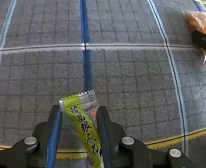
Question: is the green snack packet located at (x=84, y=131) nearer to camera compared to the plaid tablecloth located at (x=106, y=23)
True or false?
Answer: true

Question: distance camera the spot at pixel (x=155, y=101)
Answer: about 6.4 inches

Question: How far is the spot at pixel (x=183, y=119) from where the picture was taken?
Answer: about 6.3 inches

Question: For the spot at pixel (x=161, y=148) and the spot at pixel (x=202, y=24), which is farther from the camera?
Answer: the spot at pixel (x=202, y=24)

Question: Tell me if the spot at pixel (x=195, y=131) is beyond 4 inches from the camera. True or false?
Answer: true

Question: What's the distance from my viewpoint to the spot at pixel (x=157, y=141)?
Answer: about 5.8 inches

Question: What's the depth to the spot at pixel (x=16, y=32)?
Answer: about 6.6 inches

Question: What is the distance between the spot at pixel (x=183, y=119) and the spot at pixel (x=195, y=131), measured point to point?
Answer: about 0.9 inches

